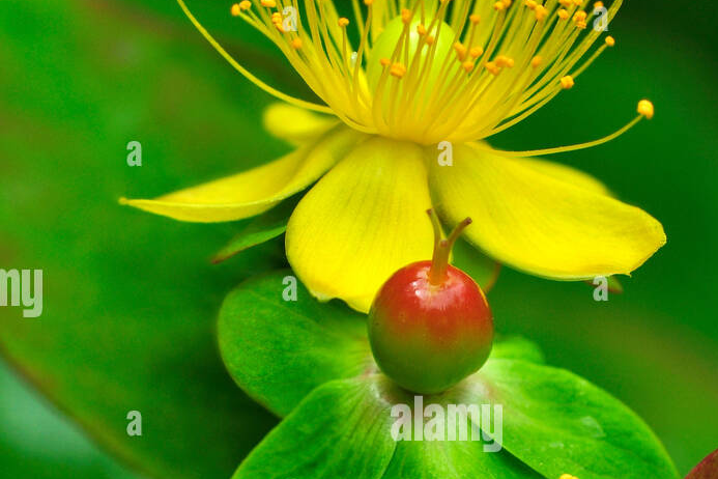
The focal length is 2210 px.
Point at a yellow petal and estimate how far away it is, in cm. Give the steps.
Position in the image: (542, 215)
Edge pixels: (429, 174), (651, 253)
Size in pixels = √((651 - 429)² + (253 - 174)²) = 236 px
Real size ≈ 1.4 cm
Distance = focal length × real size / size in pixels = 2210 × 1.4 / 236 = 13.1 cm
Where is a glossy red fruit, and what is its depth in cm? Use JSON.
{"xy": [431, 323], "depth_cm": 12.2}
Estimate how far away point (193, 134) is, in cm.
14.8
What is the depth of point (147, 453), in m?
0.14
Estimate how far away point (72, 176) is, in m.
0.14
